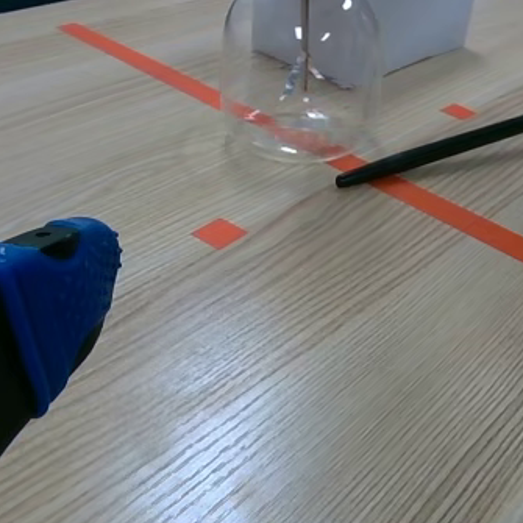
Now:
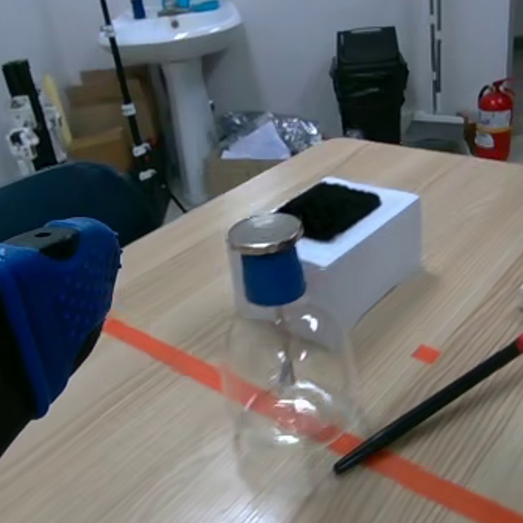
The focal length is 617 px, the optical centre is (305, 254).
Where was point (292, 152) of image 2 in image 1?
hidden
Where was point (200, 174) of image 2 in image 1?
hidden
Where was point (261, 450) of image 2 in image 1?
[253, 158]
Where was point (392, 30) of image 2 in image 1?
out of view
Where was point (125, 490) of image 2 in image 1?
[87, 167]
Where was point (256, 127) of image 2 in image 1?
out of view
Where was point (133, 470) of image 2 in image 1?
[100, 153]
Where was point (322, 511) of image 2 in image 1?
[316, 214]
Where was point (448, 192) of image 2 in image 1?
out of view
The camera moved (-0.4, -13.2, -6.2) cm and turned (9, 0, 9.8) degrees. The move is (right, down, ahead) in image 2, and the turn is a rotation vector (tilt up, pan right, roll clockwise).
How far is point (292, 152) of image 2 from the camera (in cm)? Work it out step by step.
Same point in image 1: hidden, so can't triangulate
Estimated depth ≈ 265.6 cm
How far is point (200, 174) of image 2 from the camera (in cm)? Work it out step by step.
Same point in image 1: hidden, so can't triangulate
Estimated depth ≈ 274.5 cm
